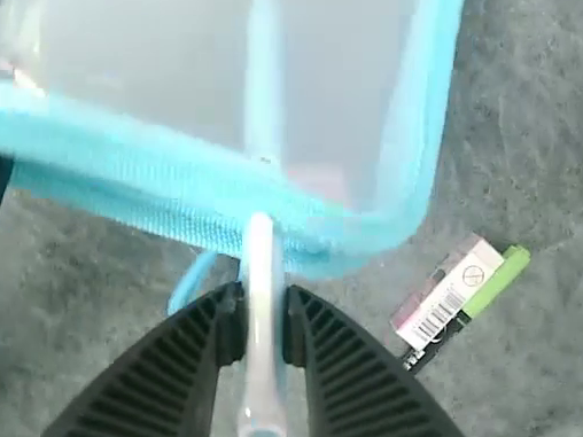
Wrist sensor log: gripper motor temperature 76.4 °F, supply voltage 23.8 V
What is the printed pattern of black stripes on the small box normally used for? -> Scanning to identify a product
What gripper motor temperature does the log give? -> 76.4 °F
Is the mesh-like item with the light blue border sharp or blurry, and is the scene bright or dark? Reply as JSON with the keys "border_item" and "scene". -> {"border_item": "blurry", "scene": "bright"}
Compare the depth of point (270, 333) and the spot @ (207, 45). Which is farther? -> the spot @ (207, 45)
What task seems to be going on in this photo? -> The gripper seems to be handling a see-through pouch with a light blue border, perhaps to open it or put things in it.
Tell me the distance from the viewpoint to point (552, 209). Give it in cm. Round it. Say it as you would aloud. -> twenty-five centimetres
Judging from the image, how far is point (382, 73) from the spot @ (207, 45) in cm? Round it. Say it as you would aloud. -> eight centimetres
